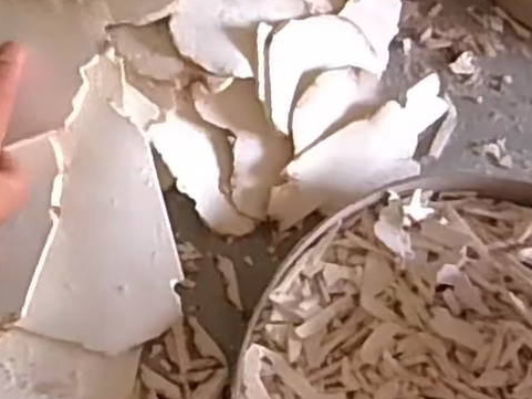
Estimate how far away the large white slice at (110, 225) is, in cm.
46.8
